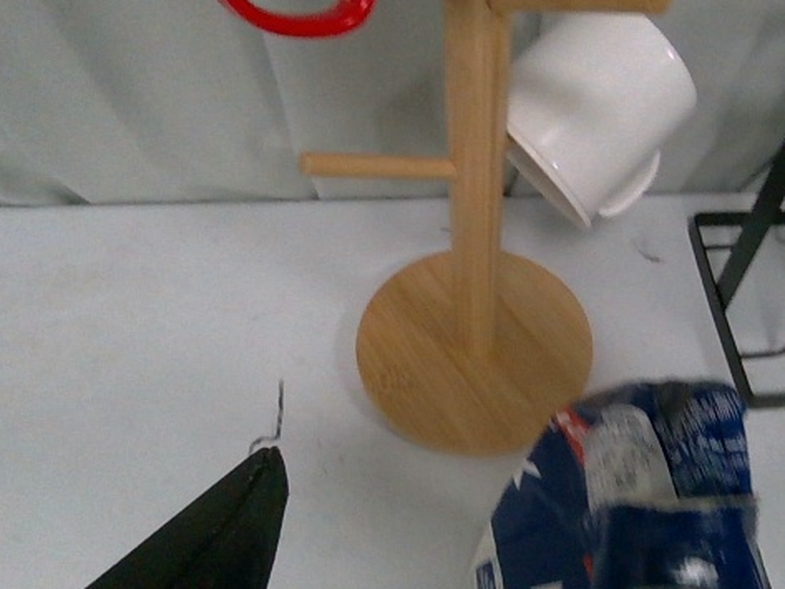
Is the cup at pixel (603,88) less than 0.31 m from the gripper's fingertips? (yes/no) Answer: Yes.
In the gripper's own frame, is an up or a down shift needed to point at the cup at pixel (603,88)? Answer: Up.
